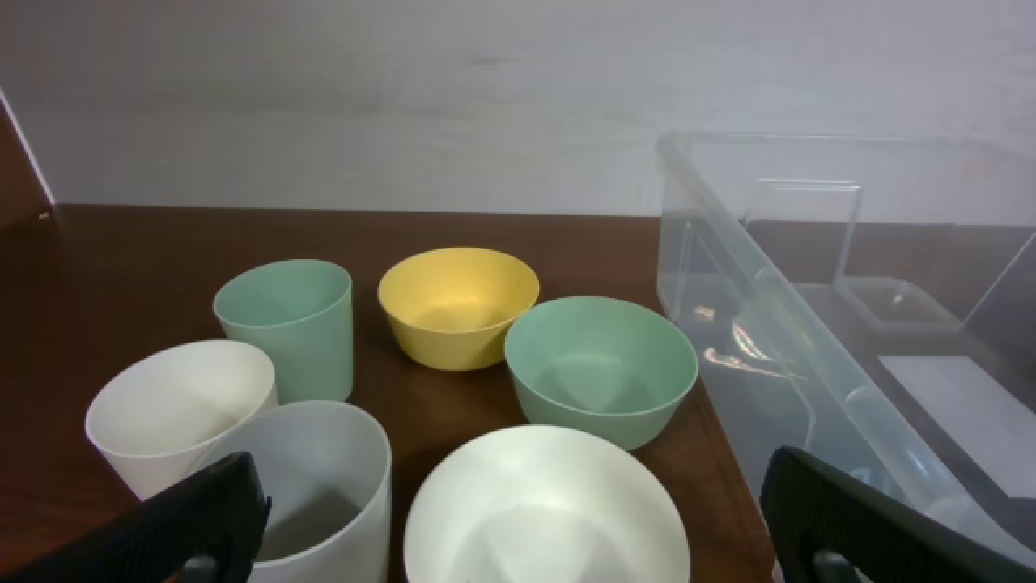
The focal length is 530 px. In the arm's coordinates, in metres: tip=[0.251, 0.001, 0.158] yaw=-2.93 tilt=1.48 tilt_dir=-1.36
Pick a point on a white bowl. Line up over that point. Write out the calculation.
White bowl: pixel (541, 509)
Going straight down, the gripper lands: below the image
Offset right in the image ≈ 0.016 m
Offset up in the image ≈ 0.112 m
Image right, in the arm's axes = (cos(yaw), sin(yaw)) = (cos(-2.93), sin(-2.93)) = (-0.978, -0.210)
Image up, in the arm's axes = (-sin(yaw), cos(yaw)) = (0.210, -0.978)
Move = offset right × image right + offset up × image up = 0.016 × (-0.978, -0.210) + 0.112 × (0.210, -0.978) = (0.008, -0.113) m
New position = tip + move = (0.251, 0.001) + (0.008, -0.113) = (0.259, -0.112) m
Distance to move = √(0.008² + (-0.113)²) = 0.113 m
Lined up before moving (within 0.02 m)? 0.113 ≥ 0.02, so no
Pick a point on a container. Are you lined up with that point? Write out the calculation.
Container: pixel (602, 363)
Going straight down, the gripper lands: below the image
Offset right in the image ≈ 0.065 m
Offset up in the image ≈ 0.241 m
Image right, in the arm's axes = (cos(yaw), sin(yaw)) = (cos(-2.93), sin(-2.93)) = (-0.978, -0.210)
Image up, in the arm's axes = (-sin(yaw), cos(yaw)) = (0.210, -0.978)
Move = offset right × image right + offset up × image up = 0.065 × (-0.978, -0.210) + 0.241 × (0.210, -0.978) = (-0.013, -0.249) m
New position = tip + move = (0.251, 0.001) + (-0.013, -0.249) = (0.238, -0.248) m
Distance to move = √((-0.013)² + (-0.249)²) = 0.249 m
Lined up (within 0.02 m)? 0.249 ≥ 0.02, so no
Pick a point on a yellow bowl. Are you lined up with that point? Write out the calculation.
Yellow bowl: pixel (458, 290)
Going straight down, the gripper lands: below the image
Offset right in the image ≈ -0.048 m
Offset up in the image ≈ 0.319 m
Image right, in the arm's axes = (cos(yaw), sin(yaw)) = (cos(-2.93), sin(-2.93)) = (-0.978, -0.210)
Image up, in the arm's axes = (-sin(yaw), cos(yaw)) = (0.210, -0.978)
Move = offset right × image right + offset up × image up = -0.048 × (-0.978, -0.210) + 0.319 × (0.210, -0.978) = (0.114, -0.302) m
New position = tip + move = (0.251, 0.001) + (0.114, -0.302) = (0.365, -0.301) m
Distance to move = √(0.114² + (-0.302)²) = 0.323 m
Lined up (within 0.02 m)? 0.323 ≥ 0.02, so no
